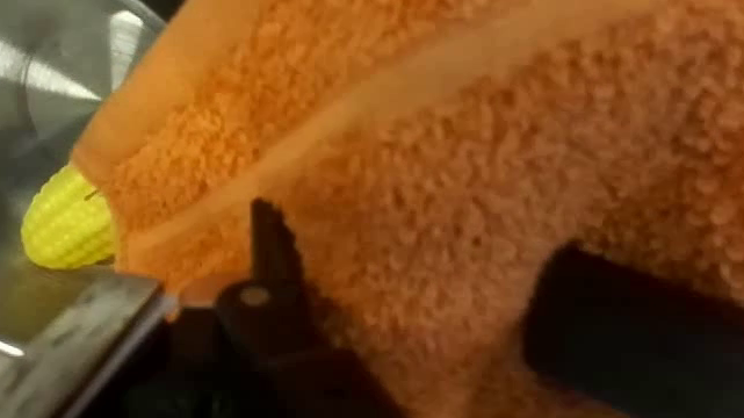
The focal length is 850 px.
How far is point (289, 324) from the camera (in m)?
0.111
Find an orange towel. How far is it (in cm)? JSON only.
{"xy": [470, 60], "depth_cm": 12.8}
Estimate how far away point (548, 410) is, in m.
0.142
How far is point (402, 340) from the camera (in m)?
0.137
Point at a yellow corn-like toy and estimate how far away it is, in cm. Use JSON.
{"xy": [69, 237], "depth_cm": 26.5}
